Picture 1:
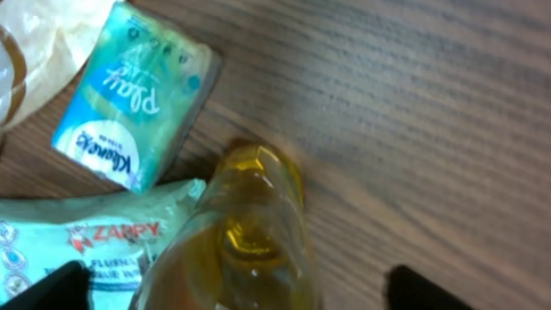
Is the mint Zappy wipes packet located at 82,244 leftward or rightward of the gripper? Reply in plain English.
left
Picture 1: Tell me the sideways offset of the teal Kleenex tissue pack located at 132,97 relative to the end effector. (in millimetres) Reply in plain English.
Looks like 53 millimetres left.
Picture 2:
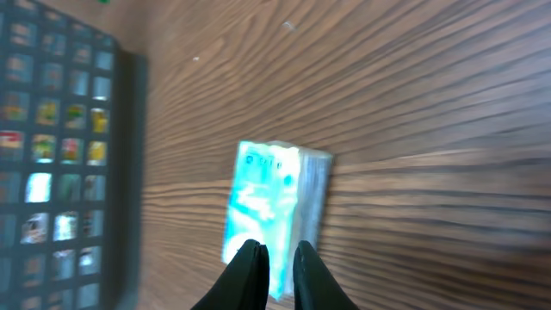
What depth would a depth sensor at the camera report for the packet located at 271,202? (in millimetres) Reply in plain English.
Its depth is about 141 millimetres.
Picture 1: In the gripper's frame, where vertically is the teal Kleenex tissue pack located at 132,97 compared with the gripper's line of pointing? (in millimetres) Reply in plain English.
Estimate: 22 millimetres up.
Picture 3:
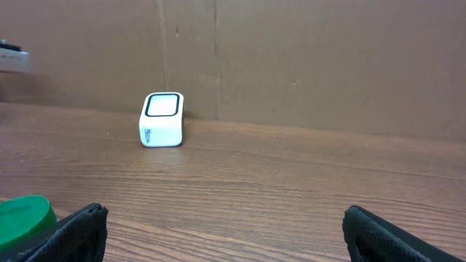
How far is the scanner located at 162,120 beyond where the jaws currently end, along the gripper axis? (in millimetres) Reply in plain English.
About 391 millimetres.
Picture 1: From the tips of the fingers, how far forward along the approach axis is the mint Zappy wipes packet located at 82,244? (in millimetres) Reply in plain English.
I'd say 69 millimetres.
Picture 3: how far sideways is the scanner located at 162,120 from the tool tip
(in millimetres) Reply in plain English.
Looks like 149 millimetres left.
